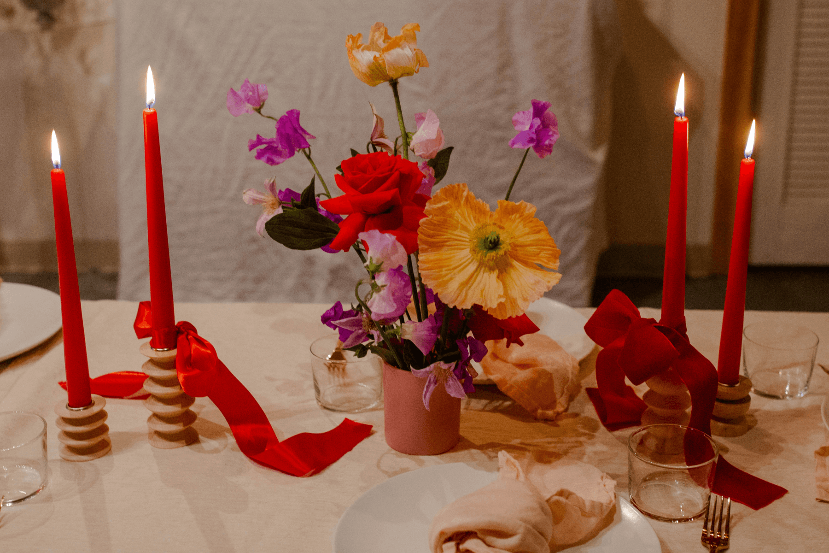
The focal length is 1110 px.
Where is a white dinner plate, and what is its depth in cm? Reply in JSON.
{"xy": [555, 329], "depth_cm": 121.7}
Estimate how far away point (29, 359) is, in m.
1.176
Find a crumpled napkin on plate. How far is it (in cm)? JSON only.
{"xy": [534, 374], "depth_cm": 106.5}
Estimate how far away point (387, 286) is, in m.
0.882
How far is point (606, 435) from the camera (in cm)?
104.6
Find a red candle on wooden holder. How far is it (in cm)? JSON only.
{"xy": [158, 233], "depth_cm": 97.8}
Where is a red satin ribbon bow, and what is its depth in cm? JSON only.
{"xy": [238, 406], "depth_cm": 104.7}
